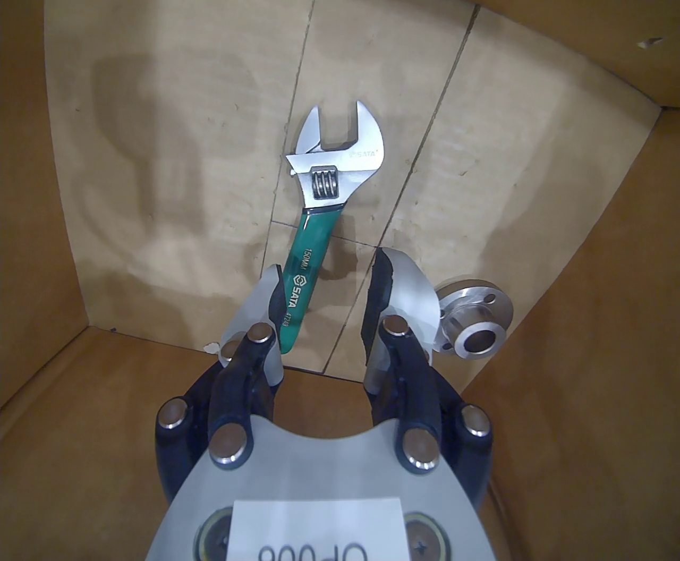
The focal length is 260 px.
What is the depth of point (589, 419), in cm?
11.2
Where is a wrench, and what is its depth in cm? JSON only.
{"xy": [330, 159], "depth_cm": 11.0}
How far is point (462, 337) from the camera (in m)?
0.141
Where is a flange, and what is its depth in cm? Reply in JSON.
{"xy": [472, 321], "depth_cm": 14.0}
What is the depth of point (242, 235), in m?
0.135
